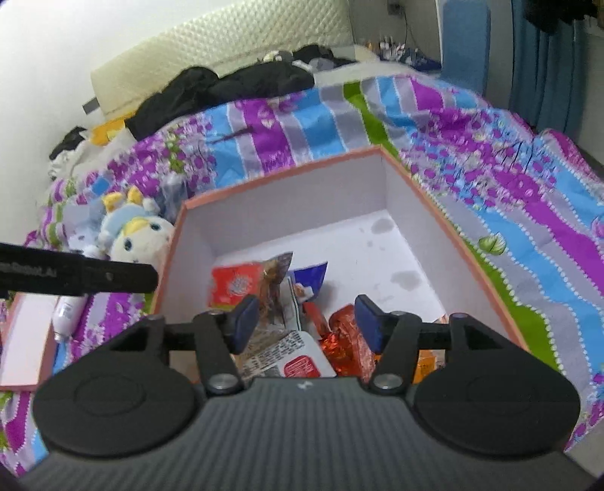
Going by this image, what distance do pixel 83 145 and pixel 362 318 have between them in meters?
1.491

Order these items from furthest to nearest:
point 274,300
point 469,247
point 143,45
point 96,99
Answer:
1. point 96,99
2. point 143,45
3. point 469,247
4. point 274,300

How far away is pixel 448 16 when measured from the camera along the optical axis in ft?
3.567

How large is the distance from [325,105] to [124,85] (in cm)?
167.3

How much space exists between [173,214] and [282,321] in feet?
1.266

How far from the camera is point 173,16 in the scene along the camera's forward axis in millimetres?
1272

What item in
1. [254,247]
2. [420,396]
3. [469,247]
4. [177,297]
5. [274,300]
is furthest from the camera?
[254,247]

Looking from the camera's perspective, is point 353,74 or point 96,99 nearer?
point 353,74

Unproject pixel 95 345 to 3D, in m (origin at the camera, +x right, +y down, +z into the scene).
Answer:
(-0.372, 0.196, 0.361)

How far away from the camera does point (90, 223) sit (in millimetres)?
520

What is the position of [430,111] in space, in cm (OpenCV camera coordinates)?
(29.2, -29.0, 57.3)

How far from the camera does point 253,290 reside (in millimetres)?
249

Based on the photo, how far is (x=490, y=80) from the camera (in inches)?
57.65

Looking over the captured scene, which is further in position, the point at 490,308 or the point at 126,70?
the point at 126,70

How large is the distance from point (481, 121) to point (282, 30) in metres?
1.485

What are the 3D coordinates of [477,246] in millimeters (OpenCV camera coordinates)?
(245, 18, 349)

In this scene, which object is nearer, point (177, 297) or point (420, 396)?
point (420, 396)

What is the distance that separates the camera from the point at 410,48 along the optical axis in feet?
4.981

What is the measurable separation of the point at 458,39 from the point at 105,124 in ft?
7.676

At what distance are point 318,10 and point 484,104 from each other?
1.390 metres

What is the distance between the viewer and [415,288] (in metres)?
0.334

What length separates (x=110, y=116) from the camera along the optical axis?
1.526 metres

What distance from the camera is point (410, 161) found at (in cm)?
51.7
